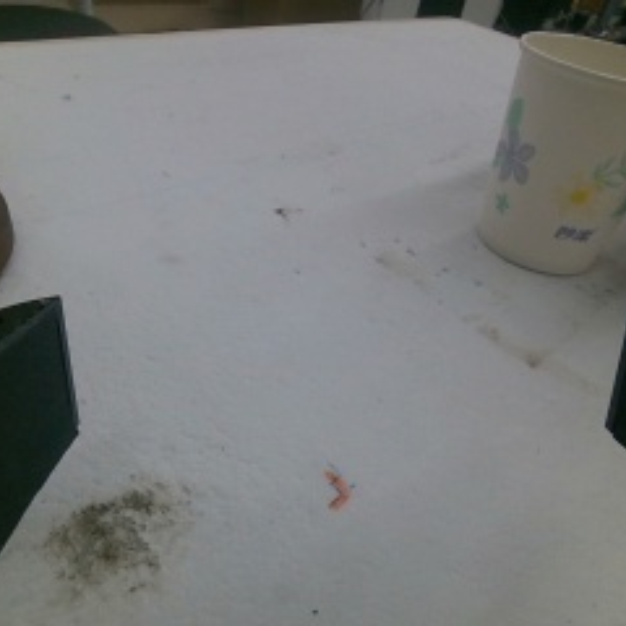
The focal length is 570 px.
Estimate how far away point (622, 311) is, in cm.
22.6
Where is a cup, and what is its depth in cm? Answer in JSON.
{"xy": [606, 100], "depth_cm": 19.0}
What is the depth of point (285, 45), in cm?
45.8
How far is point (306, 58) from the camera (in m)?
0.436
